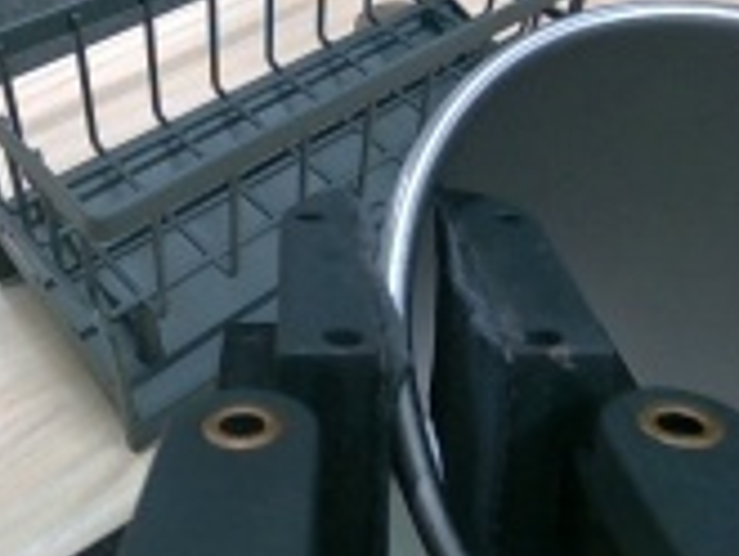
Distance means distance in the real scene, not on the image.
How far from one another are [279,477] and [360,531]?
0.062 feet

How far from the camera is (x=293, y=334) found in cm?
8.2

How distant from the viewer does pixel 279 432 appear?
71 millimetres

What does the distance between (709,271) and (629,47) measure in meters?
0.052

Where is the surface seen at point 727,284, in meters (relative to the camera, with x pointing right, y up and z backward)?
(0.065, -0.001, -0.180)

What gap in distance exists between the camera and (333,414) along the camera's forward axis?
3.15 inches

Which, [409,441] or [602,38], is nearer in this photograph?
[409,441]

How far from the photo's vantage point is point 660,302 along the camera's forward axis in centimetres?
18.4

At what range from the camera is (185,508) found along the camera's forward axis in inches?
2.48

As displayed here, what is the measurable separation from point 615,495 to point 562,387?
0.013 metres

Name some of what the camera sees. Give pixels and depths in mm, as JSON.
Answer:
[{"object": "basket", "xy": [270, 145], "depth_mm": 269}]

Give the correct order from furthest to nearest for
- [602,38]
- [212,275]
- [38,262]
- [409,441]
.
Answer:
[212,275], [38,262], [602,38], [409,441]

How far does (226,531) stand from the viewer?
61 millimetres

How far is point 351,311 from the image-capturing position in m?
0.086

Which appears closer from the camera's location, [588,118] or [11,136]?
[588,118]

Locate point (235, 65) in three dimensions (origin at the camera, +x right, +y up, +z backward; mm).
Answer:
(-64, 101, -454)

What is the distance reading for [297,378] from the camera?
8.0cm

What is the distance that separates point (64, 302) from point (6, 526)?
0.233ft
